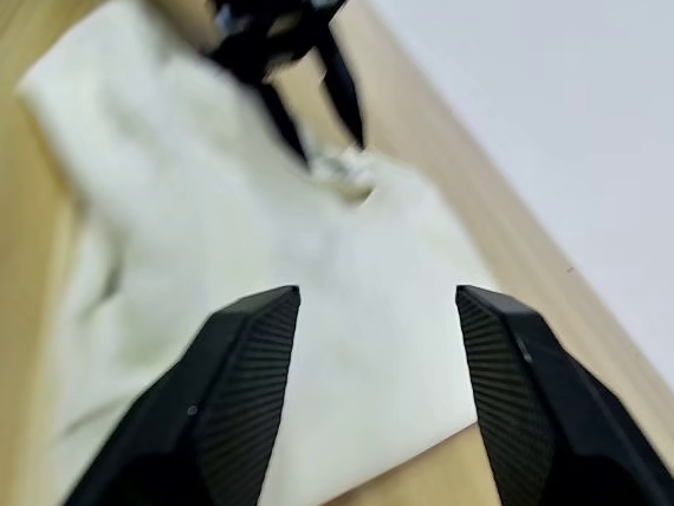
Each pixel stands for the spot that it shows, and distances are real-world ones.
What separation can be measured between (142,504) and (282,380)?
3.7cm

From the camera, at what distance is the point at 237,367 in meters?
0.063

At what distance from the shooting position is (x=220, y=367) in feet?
0.202

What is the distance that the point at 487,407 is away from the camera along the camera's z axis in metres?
0.075

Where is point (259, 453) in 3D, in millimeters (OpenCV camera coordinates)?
(-16, 42, 73)

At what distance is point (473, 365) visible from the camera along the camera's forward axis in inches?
3.35

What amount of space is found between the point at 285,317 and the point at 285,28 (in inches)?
8.81

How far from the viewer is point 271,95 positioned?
24.8 centimetres

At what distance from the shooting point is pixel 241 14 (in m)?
0.226

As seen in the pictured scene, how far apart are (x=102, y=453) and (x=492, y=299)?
0.259 ft

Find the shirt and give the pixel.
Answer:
[196,201]

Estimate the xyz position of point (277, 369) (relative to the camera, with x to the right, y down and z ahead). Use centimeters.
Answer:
(-1.4, 2.8, 8.4)

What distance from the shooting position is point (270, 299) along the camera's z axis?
0.084m

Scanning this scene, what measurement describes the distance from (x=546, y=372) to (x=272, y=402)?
0.183 ft

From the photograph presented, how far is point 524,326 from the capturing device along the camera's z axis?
0.067 m
